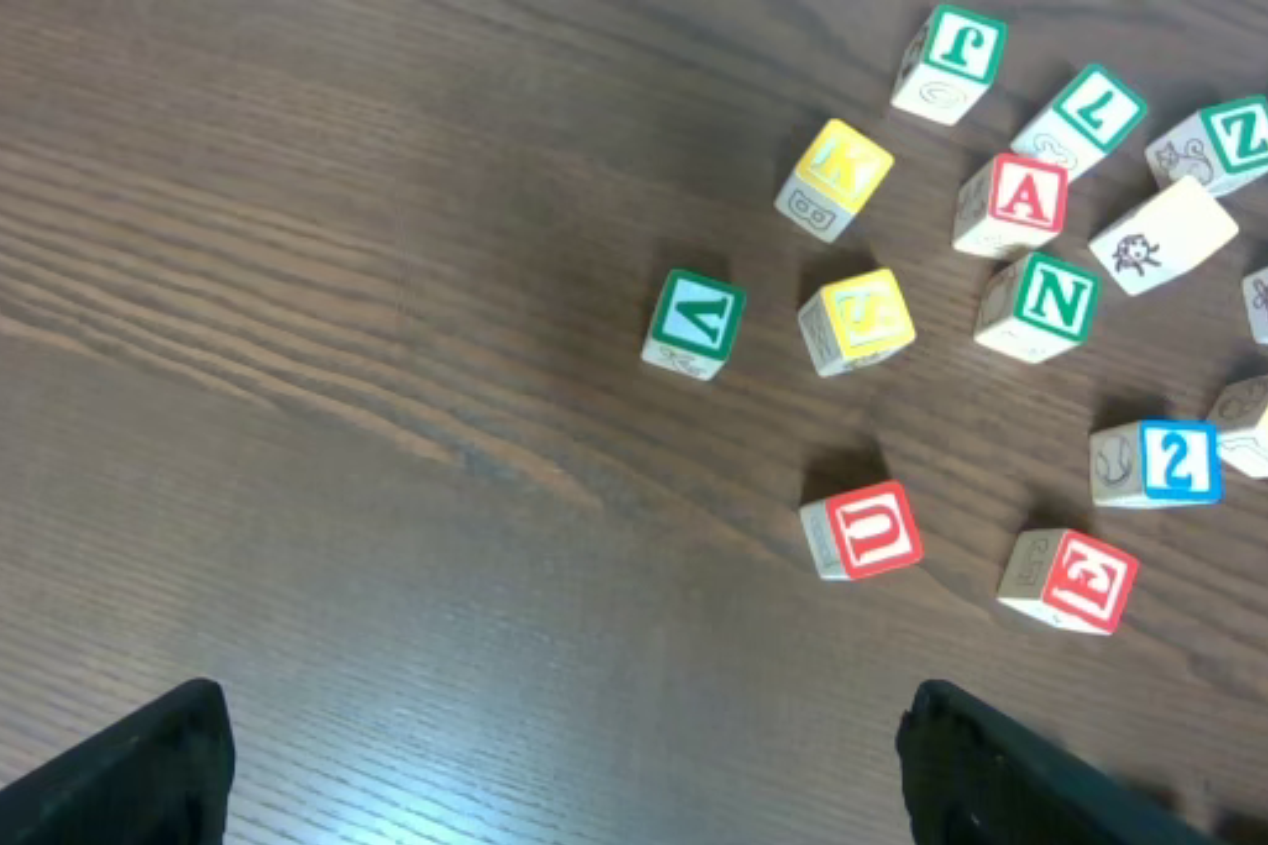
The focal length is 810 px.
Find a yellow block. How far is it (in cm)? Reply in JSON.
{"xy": [846, 164], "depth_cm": 31.2}
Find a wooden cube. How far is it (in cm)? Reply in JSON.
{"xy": [863, 539], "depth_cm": 29.0}
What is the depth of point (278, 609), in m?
0.312
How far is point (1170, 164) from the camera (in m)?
0.337
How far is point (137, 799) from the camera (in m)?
0.079
